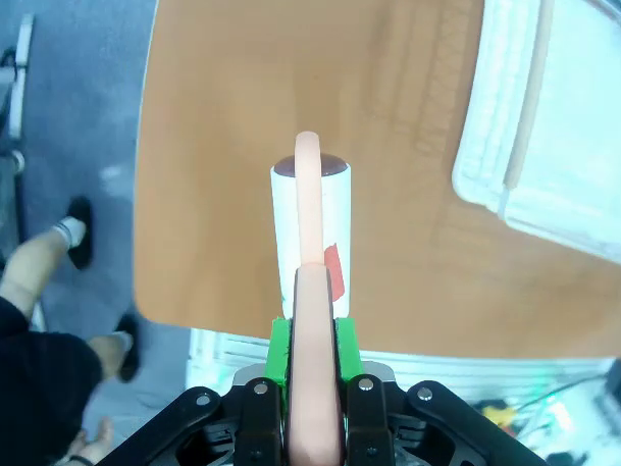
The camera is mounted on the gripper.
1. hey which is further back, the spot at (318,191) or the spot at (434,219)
The spot at (434,219)
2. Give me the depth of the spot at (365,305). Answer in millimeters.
482 mm
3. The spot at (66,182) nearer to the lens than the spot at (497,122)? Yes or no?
No
